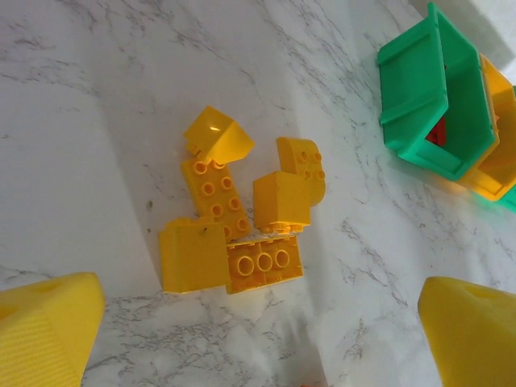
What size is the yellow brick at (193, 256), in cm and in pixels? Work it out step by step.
Actual span: about 4.1 cm
Edges: (190, 219), (196, 289)
Apparent span = sqrt((196 - 190)^2 + (289 - 219)^2) = 70 px
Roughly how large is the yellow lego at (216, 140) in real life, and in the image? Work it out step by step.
Actual span: about 4.0 cm
Edges: (194, 122), (239, 158)
Apparent span = sqrt((239 - 194)^2 + (158 - 122)^2) = 58 px
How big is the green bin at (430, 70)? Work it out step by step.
Actual span: about 19.1 cm
Edges: (417, 24), (446, 178)
Apparent span = sqrt((446 - 417)^2 + (178 - 24)^2) = 157 px
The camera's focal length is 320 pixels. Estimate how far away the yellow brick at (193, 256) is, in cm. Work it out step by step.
Depth = focal length * actual span / apparent span = 320 * 4.1 / 70 = 18.7 cm
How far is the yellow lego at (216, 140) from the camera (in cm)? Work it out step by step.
Depth = focal length * actual span / apparent span = 320 * 4.0 / 58 = 22.1 cm
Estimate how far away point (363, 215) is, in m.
0.33
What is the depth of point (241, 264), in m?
0.21
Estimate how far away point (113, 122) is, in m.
0.20
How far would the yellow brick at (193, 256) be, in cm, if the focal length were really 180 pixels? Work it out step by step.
Depth = focal length * actual span / apparent span = 180 * 4.1 / 70 = 10.5 cm
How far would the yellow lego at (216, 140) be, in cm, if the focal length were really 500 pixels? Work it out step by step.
Depth = focal length * actual span / apparent span = 500 * 4.0 / 58 = 34.5 cm
